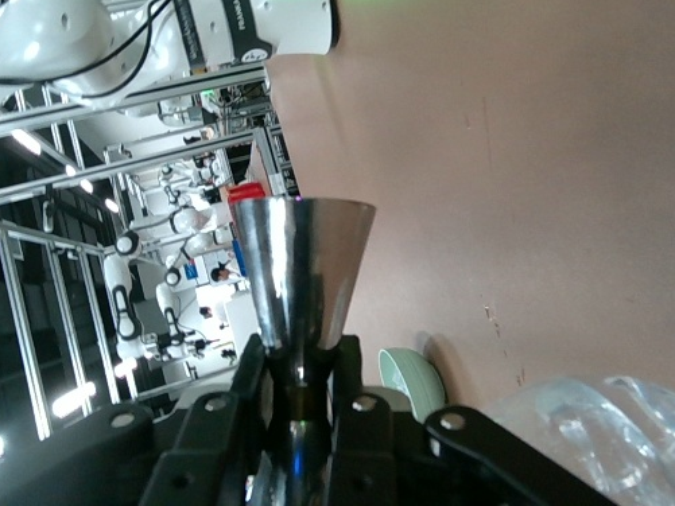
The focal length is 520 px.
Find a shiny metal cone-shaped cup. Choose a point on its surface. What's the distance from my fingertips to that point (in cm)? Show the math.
Where the fingertips would meet: at (302, 386), depth ~ 16.4 cm
Shiny metal cone-shaped cup: at (302, 244), depth ~ 13.1 cm
Forward = object depth - fingertip depth = 13.1 - 16.4 = -3.3 cm
Right of the fingertips ~ 0.2 cm
Down from the fingertips ~ -4.8 cm
Straight-line distance = sqrt(forward**2 + right**2 + down**2) = sqrt((-3.3)**2 + 0.2**2 + (-4.8)**2) = 5.8 cm
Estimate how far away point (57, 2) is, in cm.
58.1
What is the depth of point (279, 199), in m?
0.132
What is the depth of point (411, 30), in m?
0.513
